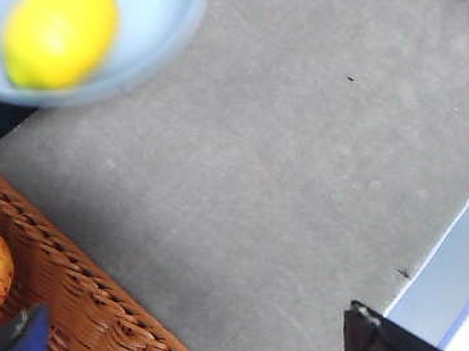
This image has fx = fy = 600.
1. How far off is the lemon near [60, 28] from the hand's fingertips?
The lemon near [60, 28] is 306 millimeters away.
